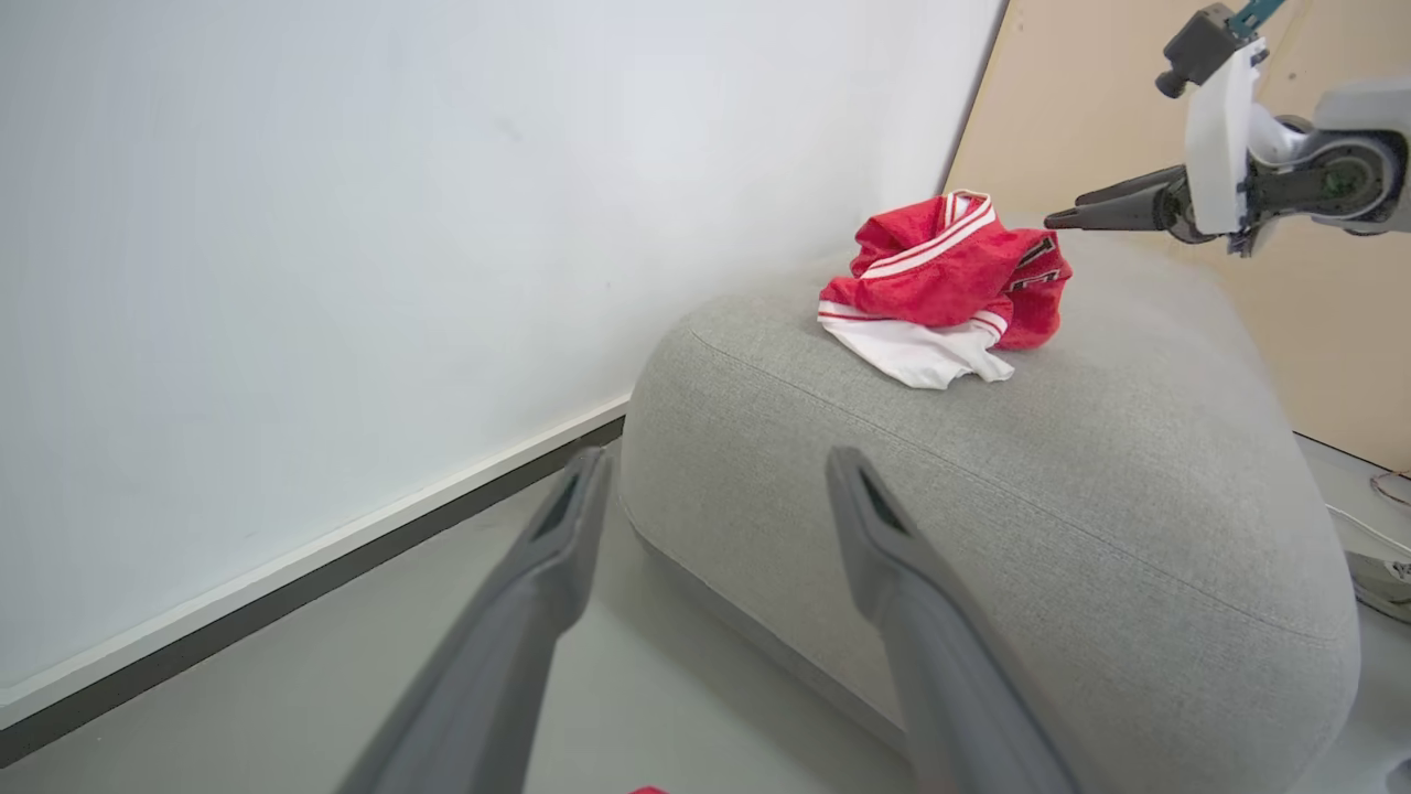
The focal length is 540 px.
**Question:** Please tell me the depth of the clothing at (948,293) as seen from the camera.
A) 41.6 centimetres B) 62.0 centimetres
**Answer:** A

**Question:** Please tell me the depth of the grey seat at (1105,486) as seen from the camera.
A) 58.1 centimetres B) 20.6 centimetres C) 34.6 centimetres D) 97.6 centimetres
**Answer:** C

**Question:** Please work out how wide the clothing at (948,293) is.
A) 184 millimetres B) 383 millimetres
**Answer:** A

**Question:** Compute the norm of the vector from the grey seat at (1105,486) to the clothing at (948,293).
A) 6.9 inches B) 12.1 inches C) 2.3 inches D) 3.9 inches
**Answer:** A

